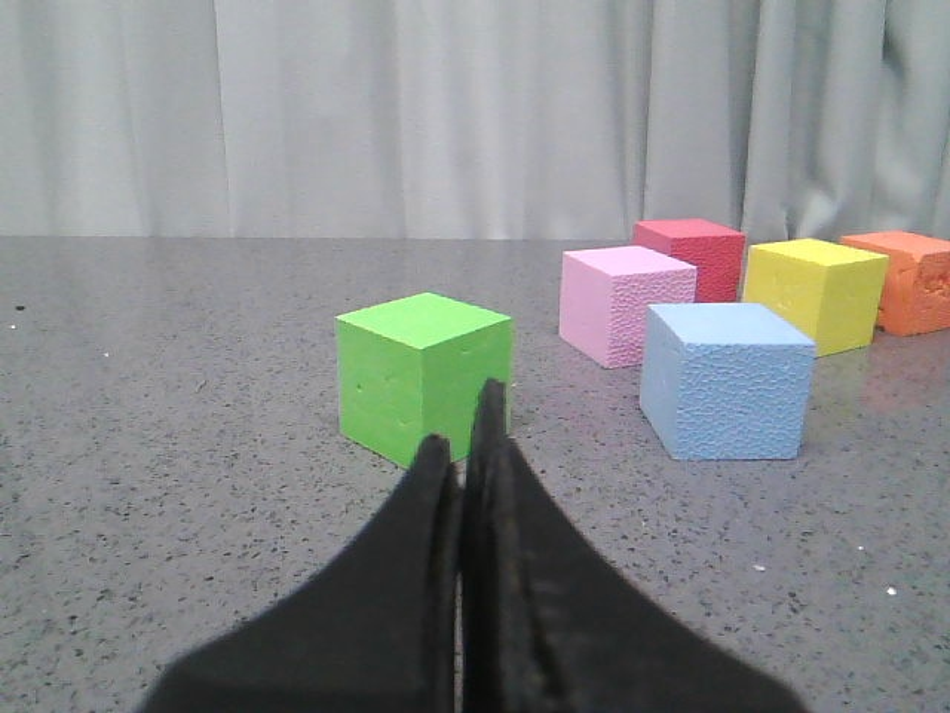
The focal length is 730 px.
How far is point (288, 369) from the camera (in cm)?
43.8
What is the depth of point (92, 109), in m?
0.75
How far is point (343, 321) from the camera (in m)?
0.34
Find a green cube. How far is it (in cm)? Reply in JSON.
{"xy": [423, 373], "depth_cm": 30.6}
